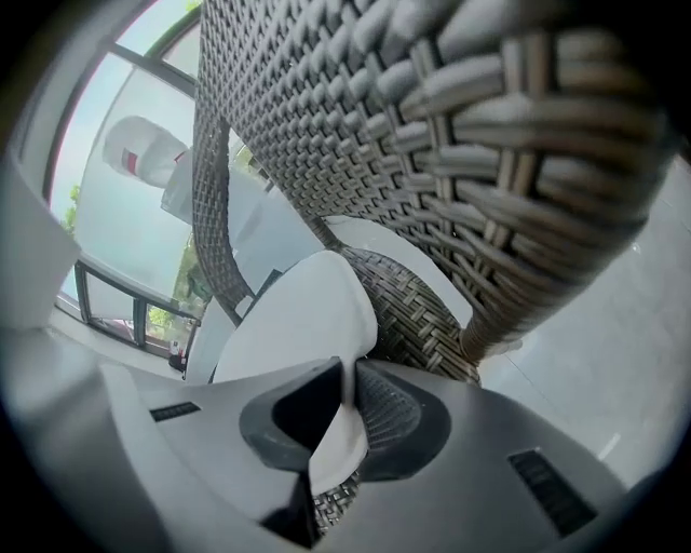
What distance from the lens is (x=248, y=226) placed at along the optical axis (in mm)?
662

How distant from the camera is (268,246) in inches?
30.62

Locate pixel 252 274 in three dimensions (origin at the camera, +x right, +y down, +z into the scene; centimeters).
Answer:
(-71.3, -0.9, 108.1)

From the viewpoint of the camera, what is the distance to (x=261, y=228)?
708mm

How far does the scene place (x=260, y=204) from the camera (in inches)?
25.39

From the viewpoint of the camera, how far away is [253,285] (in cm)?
112.5

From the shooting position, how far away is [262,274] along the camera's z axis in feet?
3.681

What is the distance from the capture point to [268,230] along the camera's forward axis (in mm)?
732

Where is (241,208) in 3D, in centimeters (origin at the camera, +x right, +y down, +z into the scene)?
(-48.7, -30.2, 62.0)

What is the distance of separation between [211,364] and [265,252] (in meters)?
1.563

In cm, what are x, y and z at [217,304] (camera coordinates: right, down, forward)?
(-104.6, 22.1, 106.9)

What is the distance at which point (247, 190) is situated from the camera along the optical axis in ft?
1.943

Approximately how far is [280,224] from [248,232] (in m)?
0.157

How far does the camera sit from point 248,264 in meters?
1.028
